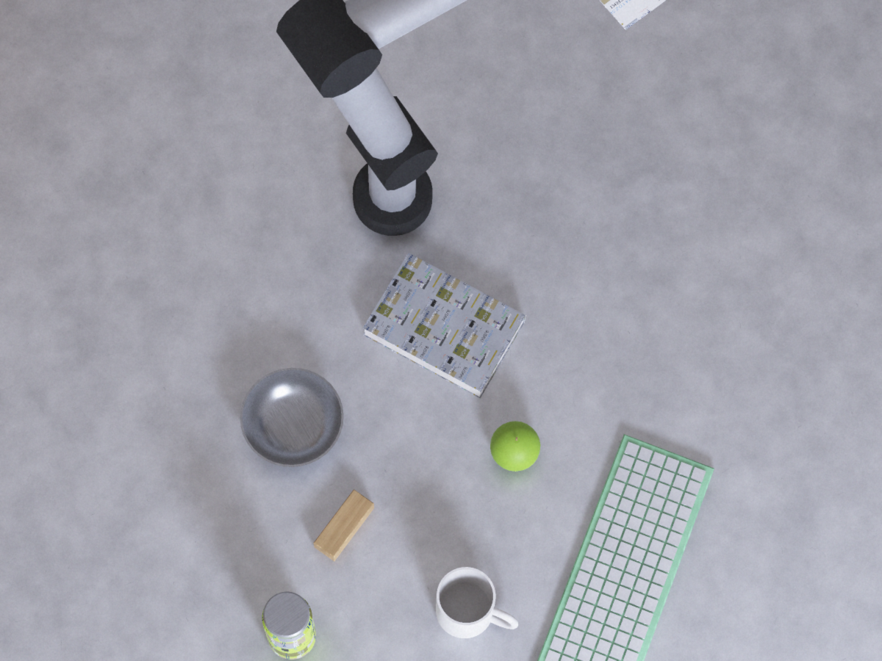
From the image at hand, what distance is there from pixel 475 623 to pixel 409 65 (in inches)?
32.89

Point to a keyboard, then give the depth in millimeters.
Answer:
(628,556), 2931 millimeters

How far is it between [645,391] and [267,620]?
2.053 feet

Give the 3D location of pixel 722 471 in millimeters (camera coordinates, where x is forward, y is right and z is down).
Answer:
(2987, 381, 191)

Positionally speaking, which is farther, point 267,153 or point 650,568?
point 267,153

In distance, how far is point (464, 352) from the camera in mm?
3003

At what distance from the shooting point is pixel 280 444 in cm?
298.5

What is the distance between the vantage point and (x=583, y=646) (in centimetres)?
289.4

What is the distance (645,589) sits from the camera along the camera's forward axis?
2.92 m

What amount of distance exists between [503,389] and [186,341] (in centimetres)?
44.0

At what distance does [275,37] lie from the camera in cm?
318.3

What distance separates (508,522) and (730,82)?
0.72m

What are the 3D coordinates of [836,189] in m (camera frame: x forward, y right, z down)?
(3.121, 0.558, -0.200)

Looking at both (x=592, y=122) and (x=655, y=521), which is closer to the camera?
(x=655, y=521)

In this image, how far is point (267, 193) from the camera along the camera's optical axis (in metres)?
3.11

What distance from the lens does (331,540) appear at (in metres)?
2.92

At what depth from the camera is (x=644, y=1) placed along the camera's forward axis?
9.601ft

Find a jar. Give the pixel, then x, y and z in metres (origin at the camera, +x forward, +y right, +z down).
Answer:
(289, 625), at (2.762, -0.190, 0.369)
